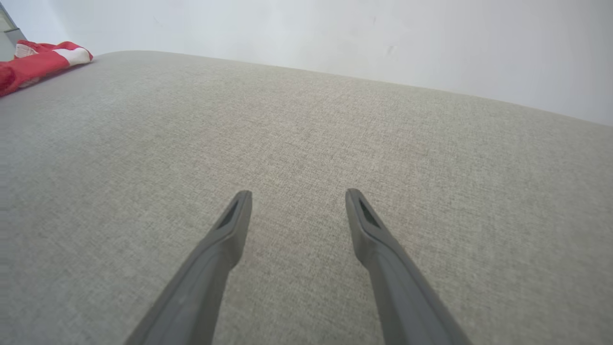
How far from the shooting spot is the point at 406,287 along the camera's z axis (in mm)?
64

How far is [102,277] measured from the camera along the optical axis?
0.335 feet

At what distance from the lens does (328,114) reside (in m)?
0.189

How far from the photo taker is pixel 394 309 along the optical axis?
61 mm

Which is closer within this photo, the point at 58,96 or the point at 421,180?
the point at 421,180

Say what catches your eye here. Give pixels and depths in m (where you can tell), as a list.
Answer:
- garment (38,63)
- pale wall (335,33): 0.404 m

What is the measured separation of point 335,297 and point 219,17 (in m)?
0.600

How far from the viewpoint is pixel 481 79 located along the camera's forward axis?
13.73 inches

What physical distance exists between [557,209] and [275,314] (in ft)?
0.491

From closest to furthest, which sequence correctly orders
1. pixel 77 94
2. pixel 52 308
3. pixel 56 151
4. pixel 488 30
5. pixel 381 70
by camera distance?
pixel 52 308
pixel 56 151
pixel 77 94
pixel 488 30
pixel 381 70

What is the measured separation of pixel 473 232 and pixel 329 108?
5.48 inches

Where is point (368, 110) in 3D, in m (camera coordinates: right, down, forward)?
(0.051, -0.066, 0.194)

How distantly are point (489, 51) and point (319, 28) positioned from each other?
0.886 ft

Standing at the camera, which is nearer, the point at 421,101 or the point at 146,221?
the point at 146,221

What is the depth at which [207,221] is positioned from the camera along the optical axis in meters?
0.118

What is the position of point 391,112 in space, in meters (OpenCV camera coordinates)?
(0.069, -0.064, 0.191)

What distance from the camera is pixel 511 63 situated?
12.59 inches

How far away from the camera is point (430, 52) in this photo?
35.9cm
